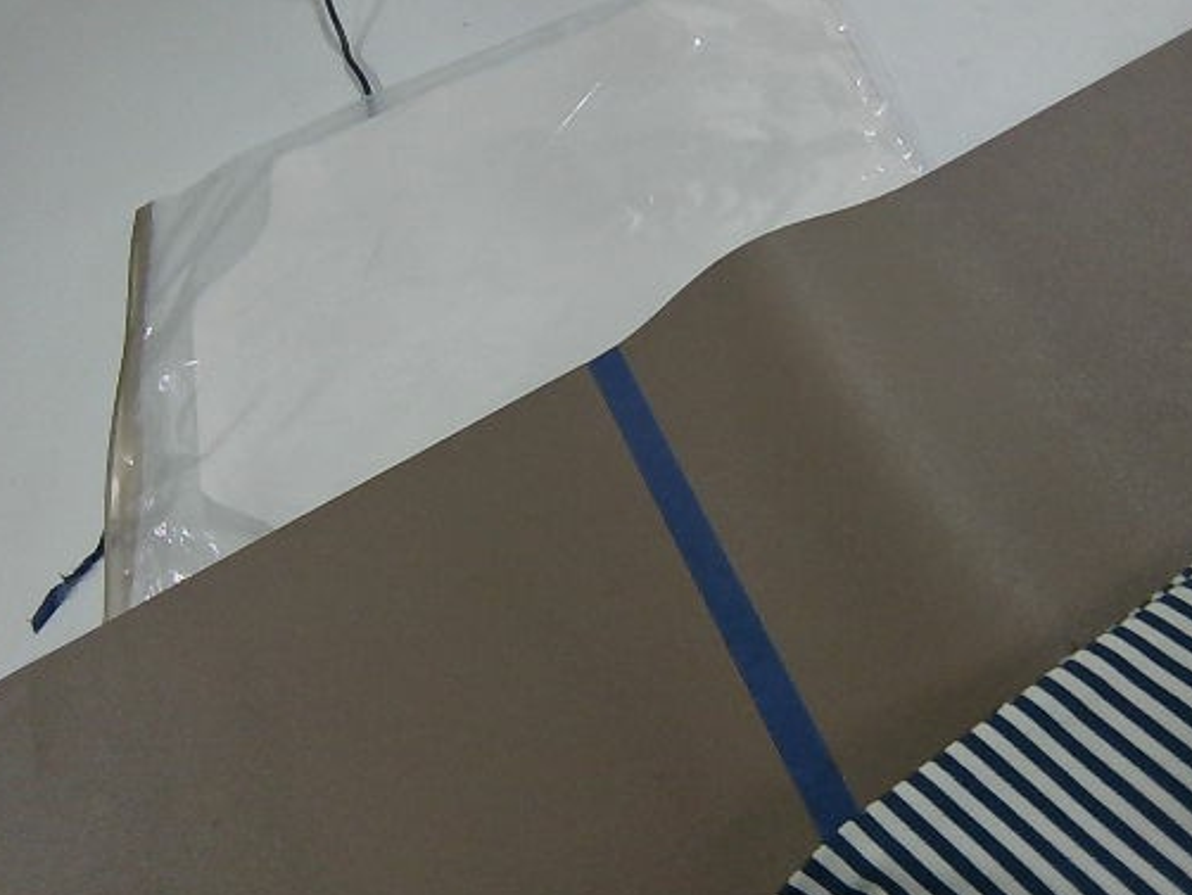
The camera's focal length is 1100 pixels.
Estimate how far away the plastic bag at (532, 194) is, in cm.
50.0
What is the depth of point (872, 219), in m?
0.31
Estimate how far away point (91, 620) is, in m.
0.46
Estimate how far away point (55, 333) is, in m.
0.56
